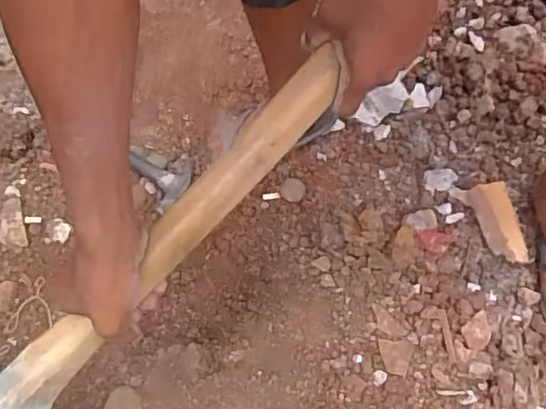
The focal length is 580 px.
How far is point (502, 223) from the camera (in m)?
0.838
